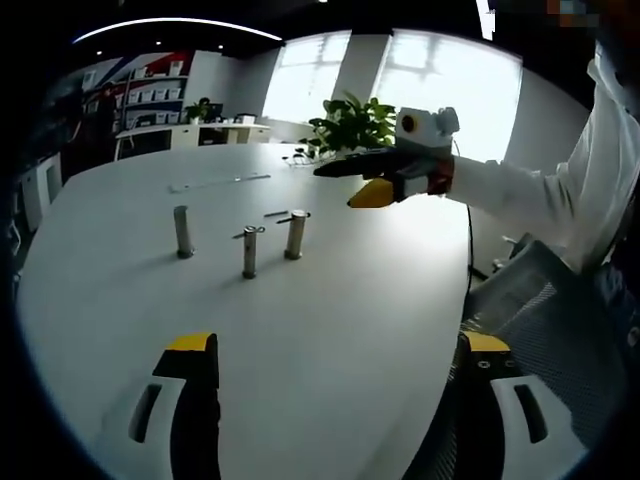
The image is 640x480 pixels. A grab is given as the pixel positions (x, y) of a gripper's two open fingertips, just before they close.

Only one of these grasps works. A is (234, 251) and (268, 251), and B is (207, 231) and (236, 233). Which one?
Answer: A

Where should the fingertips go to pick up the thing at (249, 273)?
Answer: [[241, 239], [257, 268]]

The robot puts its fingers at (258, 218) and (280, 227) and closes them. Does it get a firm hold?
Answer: No

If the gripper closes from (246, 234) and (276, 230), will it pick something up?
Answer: No

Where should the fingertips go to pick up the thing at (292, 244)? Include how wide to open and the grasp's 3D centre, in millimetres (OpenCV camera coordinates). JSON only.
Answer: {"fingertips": [[280, 231], [309, 236]], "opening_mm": 39, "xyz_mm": [-50, -13, 275]}

